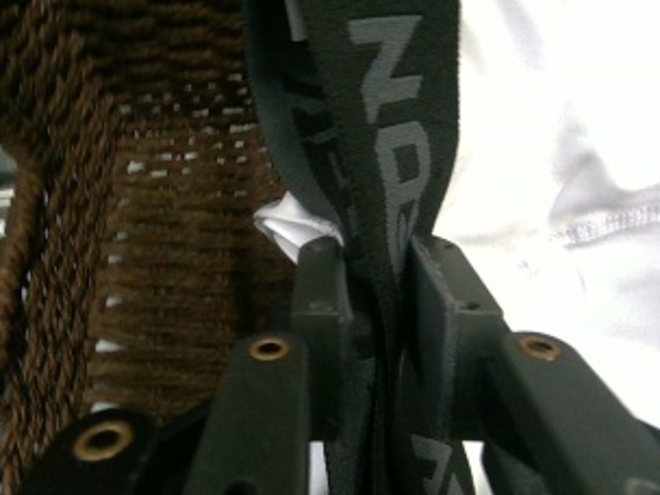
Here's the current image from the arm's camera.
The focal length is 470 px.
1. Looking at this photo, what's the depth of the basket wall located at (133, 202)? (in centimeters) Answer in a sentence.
The basket wall located at (133, 202) sits 24.1 cm from the camera.
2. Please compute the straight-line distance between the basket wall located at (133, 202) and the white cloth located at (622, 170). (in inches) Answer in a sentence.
The Euclidean distance from the basket wall located at (133, 202) to the white cloth located at (622, 170) measures 9.3 in.
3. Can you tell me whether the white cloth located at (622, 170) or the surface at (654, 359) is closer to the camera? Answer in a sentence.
The white cloth located at (622, 170) and the surface at (654, 359) differ in depth, and the closer of them is the surface at (654, 359).
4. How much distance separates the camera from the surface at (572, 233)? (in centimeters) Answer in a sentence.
The camera sees the surface at (572, 233) at a depth of 20.5 cm.
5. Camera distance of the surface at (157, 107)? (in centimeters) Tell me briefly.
The surface at (157, 107) sits 25.8 cm from the camera.
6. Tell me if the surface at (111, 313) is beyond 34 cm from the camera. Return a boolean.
False
